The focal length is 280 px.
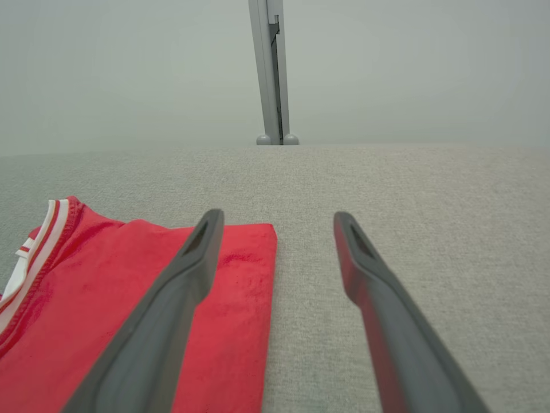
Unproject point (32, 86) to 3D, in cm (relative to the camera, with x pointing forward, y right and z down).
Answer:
(73.4, -64.7, -32.0)

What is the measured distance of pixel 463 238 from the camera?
0.239 meters

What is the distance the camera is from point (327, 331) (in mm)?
188

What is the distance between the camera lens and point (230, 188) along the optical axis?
328 millimetres

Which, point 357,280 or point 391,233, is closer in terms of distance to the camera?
point 357,280

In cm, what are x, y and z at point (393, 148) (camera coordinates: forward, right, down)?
(39.1, 16.7, -8.2)

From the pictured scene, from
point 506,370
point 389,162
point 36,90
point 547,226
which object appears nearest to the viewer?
point 506,370

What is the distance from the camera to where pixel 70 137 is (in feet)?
2.680

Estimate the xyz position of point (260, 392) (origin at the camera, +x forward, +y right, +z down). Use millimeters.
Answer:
(161, -8, 107)

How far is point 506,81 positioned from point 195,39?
2.144ft

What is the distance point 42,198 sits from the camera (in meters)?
0.355

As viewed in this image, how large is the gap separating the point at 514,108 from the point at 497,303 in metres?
0.586

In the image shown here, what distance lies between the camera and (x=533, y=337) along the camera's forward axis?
0.564 feet

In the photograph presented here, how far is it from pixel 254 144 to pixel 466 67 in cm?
49.2

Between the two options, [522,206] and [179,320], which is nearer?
[179,320]

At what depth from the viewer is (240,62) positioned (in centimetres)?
61.4

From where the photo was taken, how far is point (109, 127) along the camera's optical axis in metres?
0.773

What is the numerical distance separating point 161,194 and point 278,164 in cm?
14.9

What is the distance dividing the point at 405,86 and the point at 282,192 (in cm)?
45.3

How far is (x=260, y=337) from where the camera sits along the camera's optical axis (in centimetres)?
17.8

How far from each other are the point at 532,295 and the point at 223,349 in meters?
0.222

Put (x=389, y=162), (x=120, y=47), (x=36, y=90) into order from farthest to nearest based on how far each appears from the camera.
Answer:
(x=36, y=90) → (x=120, y=47) → (x=389, y=162)

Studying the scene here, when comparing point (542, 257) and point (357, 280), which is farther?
point (542, 257)
